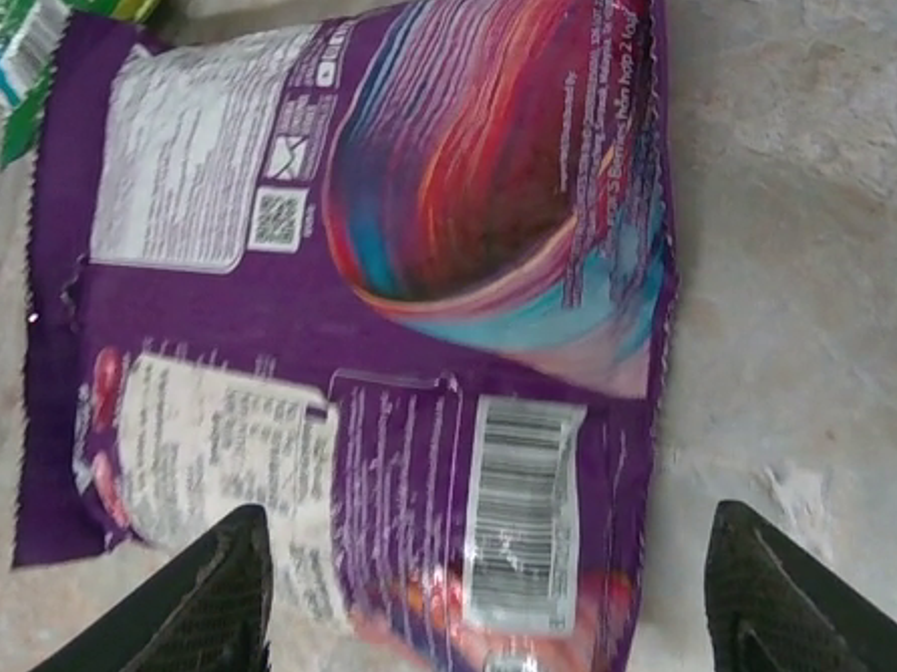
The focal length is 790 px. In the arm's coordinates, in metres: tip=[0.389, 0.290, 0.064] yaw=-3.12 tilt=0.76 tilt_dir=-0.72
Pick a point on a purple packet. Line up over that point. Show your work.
Purple packet: at (367, 318)
Where the gripper would land: (633, 476)
Error right in the picture ≈ -0.039 m
Error up in the picture ≈ 0.026 m
Picture right, in the arm's axes = (cos(yaw), sin(yaw)) = (cos(-3.12), sin(-3.12)) = (-1.000, -0.022)
Picture up, in the arm's axes = (-sin(yaw), cos(yaw)) = (0.022, -1.000)
Move = error right · picture right + error up · picture up = -0.039 · (-1.000, -0.022) + 0.026 · (0.022, -1.000) = (0.040, -0.025) m
Target = tip + move = (0.389, 0.290) + (0.040, -0.025) = (0.429, 0.265) m
Distance to move = √(0.040² + (-0.025)²) = 0.047 m
Lined up already (within 0.02 m)? 0.047 ≥ 0.02, so no
